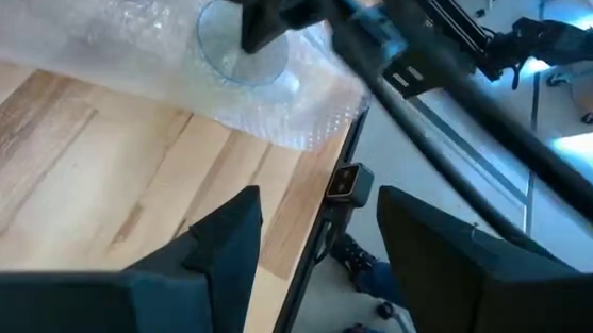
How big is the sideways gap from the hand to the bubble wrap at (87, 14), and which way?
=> left by 8.4 in
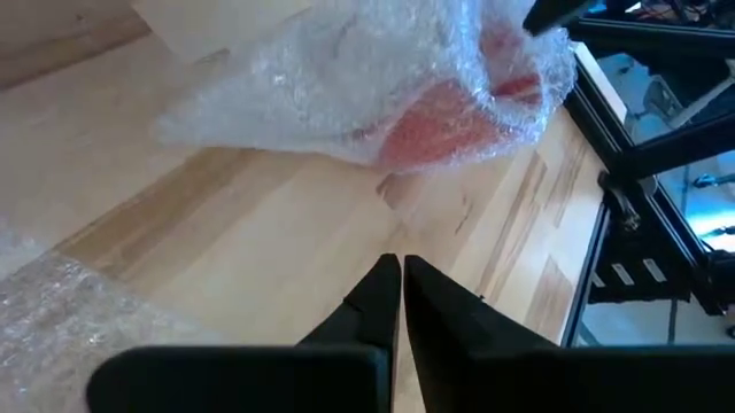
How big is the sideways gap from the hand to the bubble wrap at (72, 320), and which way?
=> left by 5.6 in
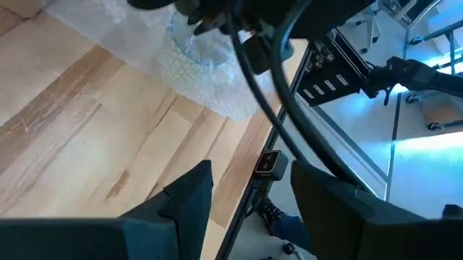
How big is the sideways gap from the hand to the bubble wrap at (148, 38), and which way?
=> left by 5.8 in
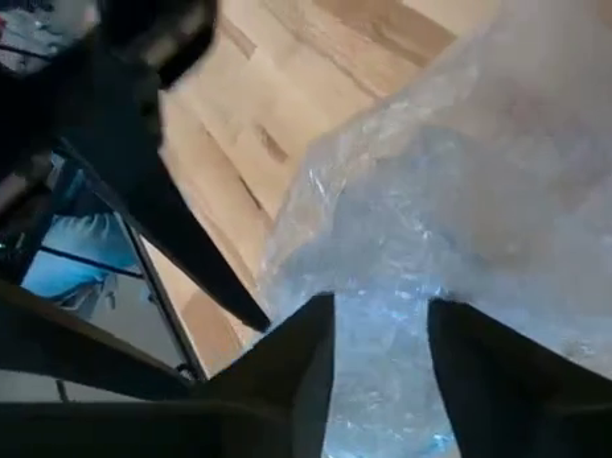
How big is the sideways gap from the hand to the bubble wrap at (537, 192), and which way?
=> right by 3.6 in
